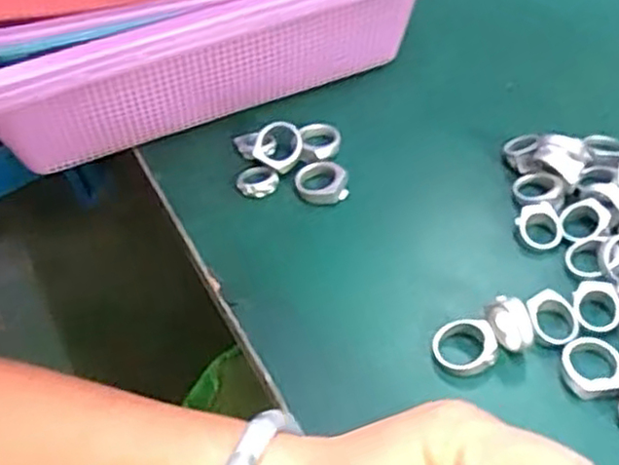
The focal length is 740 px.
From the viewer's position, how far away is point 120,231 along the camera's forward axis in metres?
1.363

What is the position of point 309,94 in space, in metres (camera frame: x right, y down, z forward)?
(0.000, -0.088, 0.470)

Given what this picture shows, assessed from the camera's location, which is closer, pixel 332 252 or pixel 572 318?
pixel 572 318

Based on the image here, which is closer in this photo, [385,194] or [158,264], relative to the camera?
[385,194]

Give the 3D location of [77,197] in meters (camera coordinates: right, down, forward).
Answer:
(-0.414, -0.063, 1.316)

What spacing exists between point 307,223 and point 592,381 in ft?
0.537

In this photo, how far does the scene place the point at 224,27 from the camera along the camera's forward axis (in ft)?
1.230

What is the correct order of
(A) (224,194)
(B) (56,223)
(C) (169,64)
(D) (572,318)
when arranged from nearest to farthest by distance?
(D) (572,318), (C) (169,64), (A) (224,194), (B) (56,223)

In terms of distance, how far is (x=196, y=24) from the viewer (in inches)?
14.71

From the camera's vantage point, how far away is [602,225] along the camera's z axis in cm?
37.2

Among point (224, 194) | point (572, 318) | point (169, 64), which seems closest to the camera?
point (572, 318)

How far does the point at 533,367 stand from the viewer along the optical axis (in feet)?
1.086

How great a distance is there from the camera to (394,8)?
43.2 centimetres

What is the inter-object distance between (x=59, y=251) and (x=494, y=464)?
126.1cm

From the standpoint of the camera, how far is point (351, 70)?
47.2cm

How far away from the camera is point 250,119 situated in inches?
17.74

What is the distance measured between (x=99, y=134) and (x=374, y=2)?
0.553 feet

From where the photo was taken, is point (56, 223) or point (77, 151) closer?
point (77, 151)

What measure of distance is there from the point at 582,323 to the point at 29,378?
0.243 meters

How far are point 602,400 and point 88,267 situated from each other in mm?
1194

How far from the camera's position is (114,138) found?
41.8 centimetres

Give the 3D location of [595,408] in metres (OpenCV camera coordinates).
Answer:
(0.124, 0.076, 0.317)

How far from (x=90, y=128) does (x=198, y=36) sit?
0.079 meters
